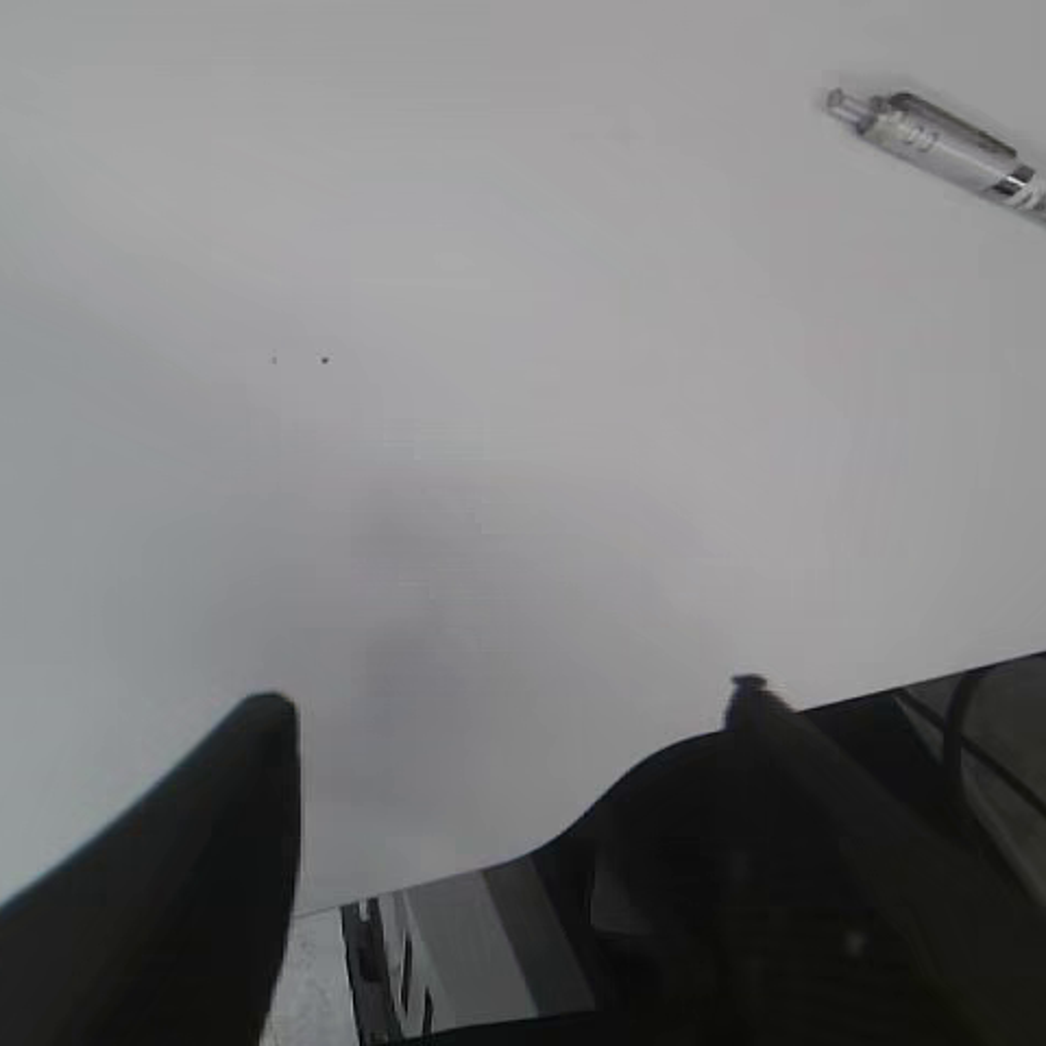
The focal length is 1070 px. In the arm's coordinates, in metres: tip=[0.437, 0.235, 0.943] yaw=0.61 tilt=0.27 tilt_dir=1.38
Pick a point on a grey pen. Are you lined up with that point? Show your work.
Grey pen: pixel (905, 125)
Going straight down, the gripper lands at: (373, 487)
Offset right in the picture ≈ 0.146 m
Offset up in the picture ≈ 0.099 m
Picture right, in the arm's axes = (cos(yaw), sin(yaw)) = (cos(0.61), sin(0.61)) = (0.820, 0.573)
Picture up, in the arm's axes = (-sin(yaw), cos(yaw)) = (-0.573, 0.820)
Move = offset right × picture right + offset up × picture up = 0.146 × (0.820, 0.573) + 0.099 × (-0.573, 0.820) = (0.063, 0.165) m
New position = tip + move = (0.437, 0.235) + (0.063, 0.165) = (0.500, 0.400) m
Distance to move = √(0.063² + 0.165²) = 0.177 m
Lined up (within 0.02 m)? 0.177 ≥ 0.02, so no
